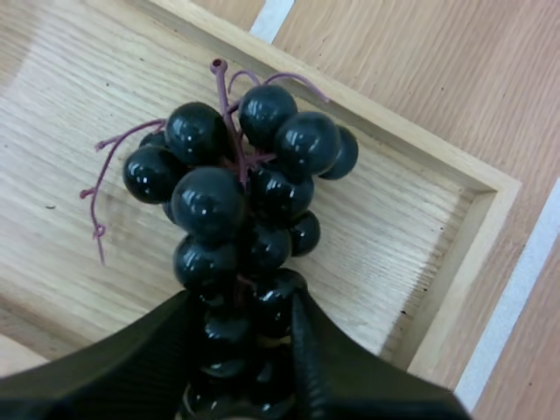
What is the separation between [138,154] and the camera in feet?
0.356

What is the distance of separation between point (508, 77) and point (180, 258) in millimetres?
169

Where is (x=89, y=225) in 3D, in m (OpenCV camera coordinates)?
(-0.085, 0.006, 0.150)

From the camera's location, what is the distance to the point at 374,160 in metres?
0.151

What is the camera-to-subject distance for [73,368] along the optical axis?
2.49 inches

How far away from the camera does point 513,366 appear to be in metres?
0.158

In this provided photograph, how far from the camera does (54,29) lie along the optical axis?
0.150 meters

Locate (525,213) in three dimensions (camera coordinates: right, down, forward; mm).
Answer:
(115, 0, 159)

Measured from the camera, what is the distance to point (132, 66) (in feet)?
0.493

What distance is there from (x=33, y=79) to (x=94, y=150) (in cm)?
4.2

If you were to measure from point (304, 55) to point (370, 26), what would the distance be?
0.113ft

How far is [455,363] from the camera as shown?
158 millimetres

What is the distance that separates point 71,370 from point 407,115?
0.516ft

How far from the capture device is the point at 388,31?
0.160 meters

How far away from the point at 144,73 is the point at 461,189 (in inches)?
5.88

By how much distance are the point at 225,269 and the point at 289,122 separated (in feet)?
0.160

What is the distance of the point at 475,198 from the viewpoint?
0.487ft

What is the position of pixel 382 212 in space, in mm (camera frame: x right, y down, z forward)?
(44, 0, 151)
